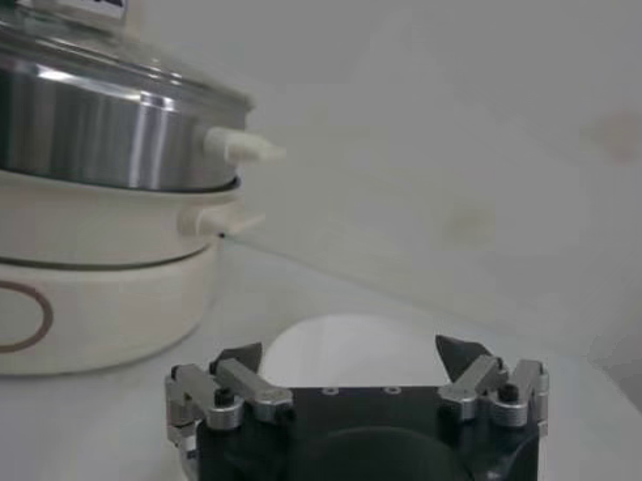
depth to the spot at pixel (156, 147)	11.6 inches.
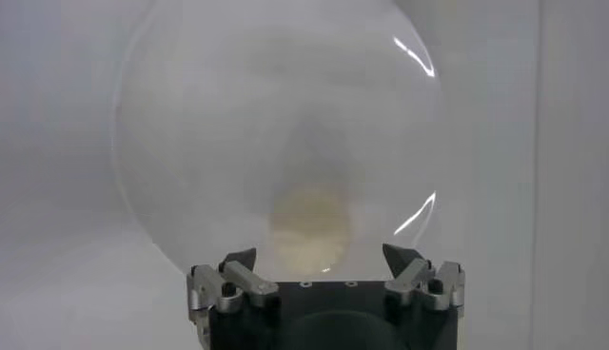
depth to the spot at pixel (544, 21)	15.2 inches.
